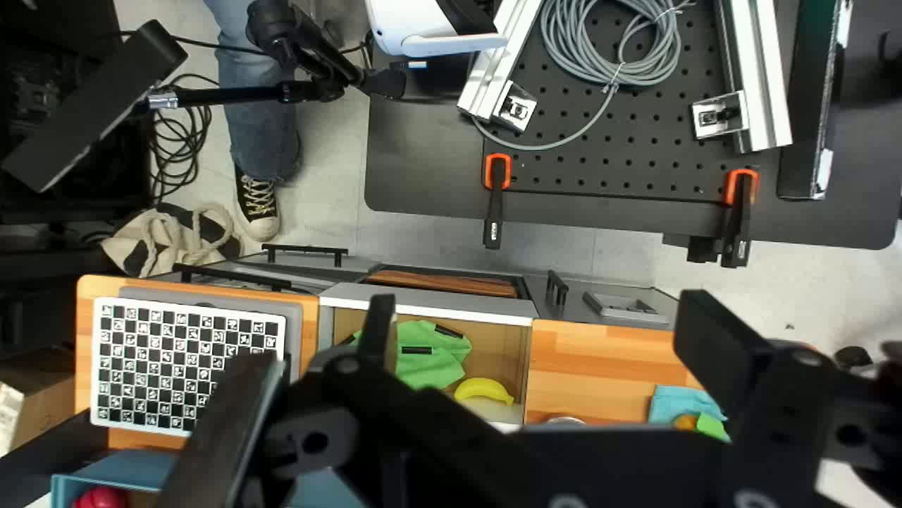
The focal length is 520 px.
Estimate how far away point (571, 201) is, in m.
0.597
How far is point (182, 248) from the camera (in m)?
1.404
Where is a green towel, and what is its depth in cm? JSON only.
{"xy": [427, 371], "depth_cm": 84.2}
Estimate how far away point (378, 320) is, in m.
0.133
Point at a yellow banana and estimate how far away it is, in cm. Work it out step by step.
Position in the image: (477, 386)
Endpoints: (457, 387), (507, 392)
Size in the image = √((507 - 457)² + (392 - 387)²) = 50 px
Physical size ≈ 8.3 cm
Depth = focal length · physical size / size in the image = 520 · 8.3 / 50 = 86.3 cm
